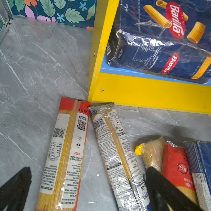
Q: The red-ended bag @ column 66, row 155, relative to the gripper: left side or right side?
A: left
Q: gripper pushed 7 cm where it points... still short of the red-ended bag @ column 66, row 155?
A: yes
